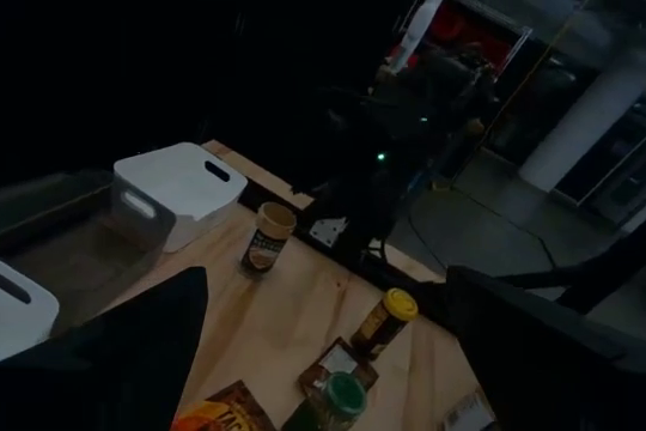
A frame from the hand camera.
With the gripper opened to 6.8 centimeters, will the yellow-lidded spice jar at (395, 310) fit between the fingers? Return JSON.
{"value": true}
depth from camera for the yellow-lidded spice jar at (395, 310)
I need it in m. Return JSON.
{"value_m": 0.526}
